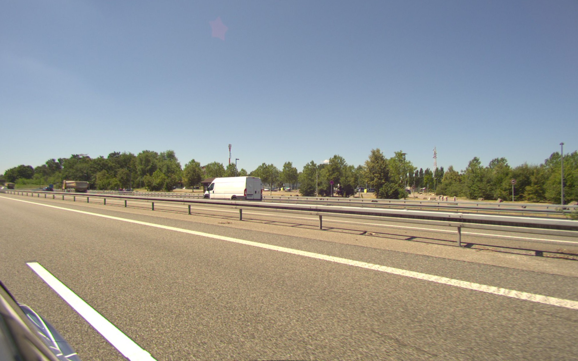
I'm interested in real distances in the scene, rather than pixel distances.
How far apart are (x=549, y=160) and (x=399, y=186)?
59401 millimetres

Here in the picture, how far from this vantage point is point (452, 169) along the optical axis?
260ft

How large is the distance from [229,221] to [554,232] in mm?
9456

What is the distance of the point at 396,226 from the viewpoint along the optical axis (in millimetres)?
11170

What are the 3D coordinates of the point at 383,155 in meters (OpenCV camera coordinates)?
(15.04, -3.62, 45.82)

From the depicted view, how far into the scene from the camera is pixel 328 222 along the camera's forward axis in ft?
39.4

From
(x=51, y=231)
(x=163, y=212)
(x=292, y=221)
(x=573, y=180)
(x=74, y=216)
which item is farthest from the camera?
(x=573, y=180)

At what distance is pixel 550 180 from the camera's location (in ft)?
118

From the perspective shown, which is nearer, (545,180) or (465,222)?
(465,222)

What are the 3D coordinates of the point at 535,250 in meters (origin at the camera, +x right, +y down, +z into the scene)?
(5.37, 1.48, 6.44)

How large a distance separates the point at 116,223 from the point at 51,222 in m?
2.91

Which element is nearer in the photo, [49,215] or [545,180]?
[49,215]

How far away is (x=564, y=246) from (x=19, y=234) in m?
14.8

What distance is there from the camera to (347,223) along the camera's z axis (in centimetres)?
1193

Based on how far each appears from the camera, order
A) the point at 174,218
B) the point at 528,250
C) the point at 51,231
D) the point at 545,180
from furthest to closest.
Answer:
the point at 545,180
the point at 174,218
the point at 51,231
the point at 528,250

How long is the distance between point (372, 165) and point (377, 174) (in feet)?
4.98

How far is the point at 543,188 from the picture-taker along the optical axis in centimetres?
3645

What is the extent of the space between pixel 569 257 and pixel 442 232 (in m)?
3.62

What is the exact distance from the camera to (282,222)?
475 inches

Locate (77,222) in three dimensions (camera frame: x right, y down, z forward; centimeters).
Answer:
(-828, 167, 1200)

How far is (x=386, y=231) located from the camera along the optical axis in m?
9.46

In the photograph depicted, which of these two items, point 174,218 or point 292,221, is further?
point 174,218

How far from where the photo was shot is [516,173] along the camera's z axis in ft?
128
